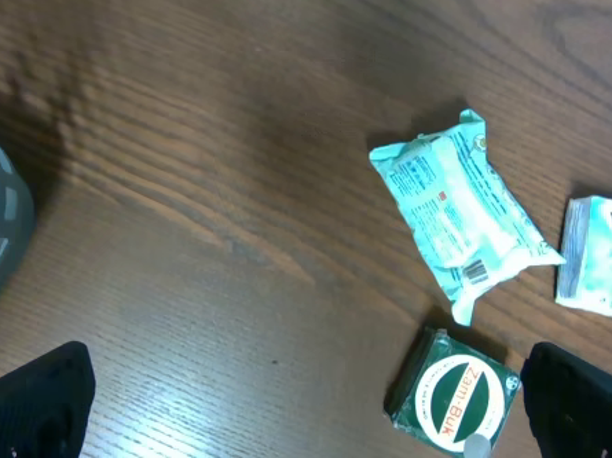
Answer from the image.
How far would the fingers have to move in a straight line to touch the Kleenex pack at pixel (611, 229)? 27.8 cm
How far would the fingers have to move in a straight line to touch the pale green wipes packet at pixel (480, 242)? 20.7 cm
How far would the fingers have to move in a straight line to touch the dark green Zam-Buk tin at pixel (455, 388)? 21.0 cm
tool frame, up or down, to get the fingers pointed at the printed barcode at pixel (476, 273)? down
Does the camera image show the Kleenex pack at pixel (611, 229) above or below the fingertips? above
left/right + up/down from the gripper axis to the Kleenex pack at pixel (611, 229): 19.9 cm to the right, 6.5 cm down
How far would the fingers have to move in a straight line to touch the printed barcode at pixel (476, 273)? 20.5 cm
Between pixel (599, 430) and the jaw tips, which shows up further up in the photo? the jaw tips
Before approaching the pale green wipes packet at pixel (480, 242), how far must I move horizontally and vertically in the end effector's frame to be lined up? 10.7 cm to the right, 6.5 cm down
